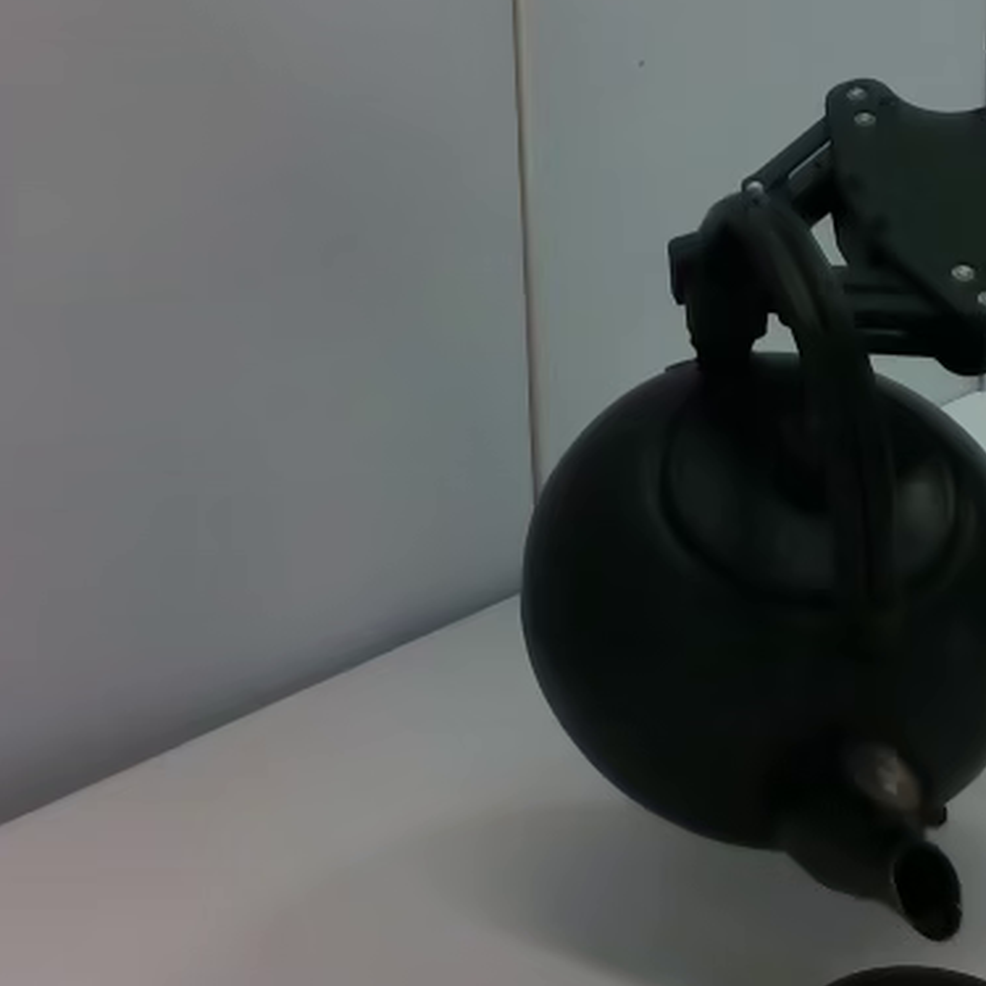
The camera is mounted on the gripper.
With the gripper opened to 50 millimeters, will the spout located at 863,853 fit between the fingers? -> yes
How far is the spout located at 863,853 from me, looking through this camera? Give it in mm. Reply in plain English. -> Roughly 320 millimeters.
